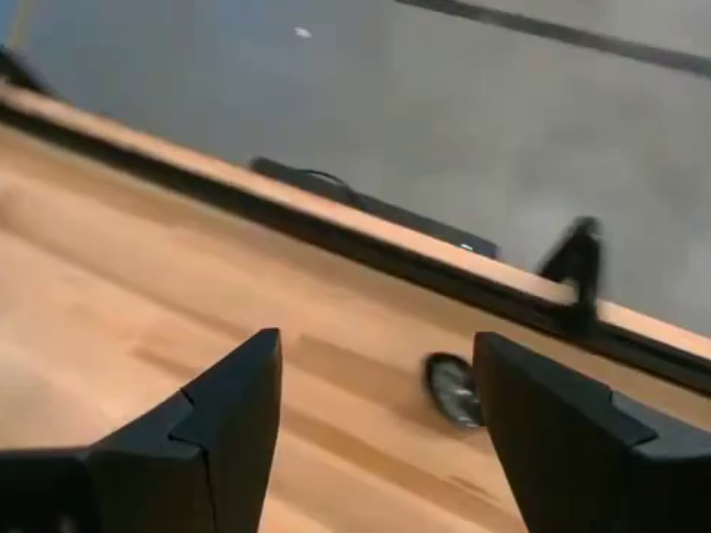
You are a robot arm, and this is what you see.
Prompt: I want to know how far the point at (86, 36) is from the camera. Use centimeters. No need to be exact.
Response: 179 centimeters

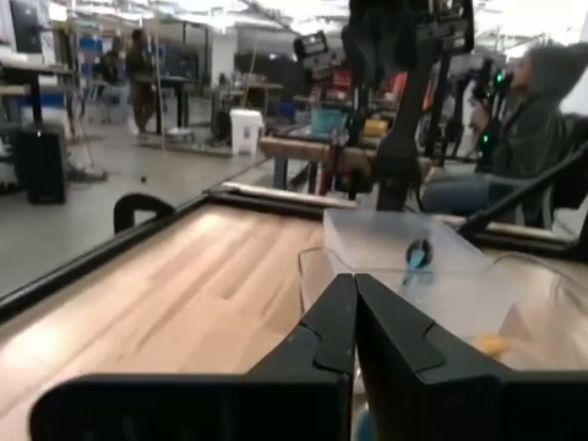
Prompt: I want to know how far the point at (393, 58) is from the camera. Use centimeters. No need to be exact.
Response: 38 centimeters

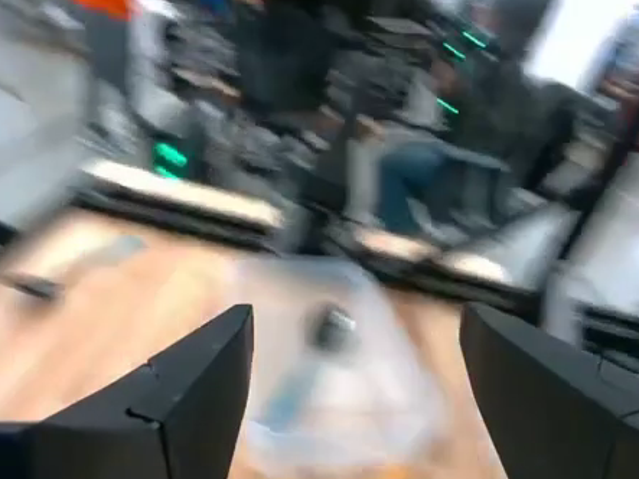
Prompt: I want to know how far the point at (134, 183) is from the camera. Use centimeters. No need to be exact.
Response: 79 centimeters

